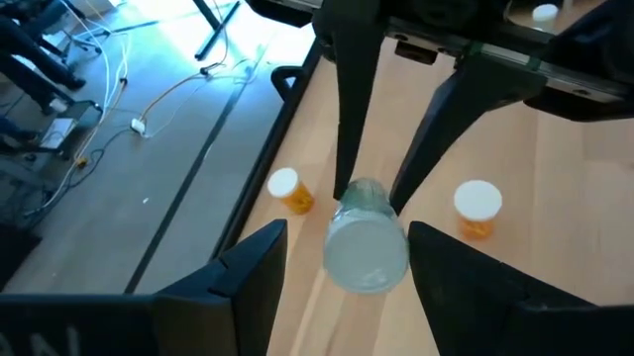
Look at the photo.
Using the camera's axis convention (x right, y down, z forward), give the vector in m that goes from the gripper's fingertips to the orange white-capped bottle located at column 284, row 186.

(-0.058, -0.011, 0.326)

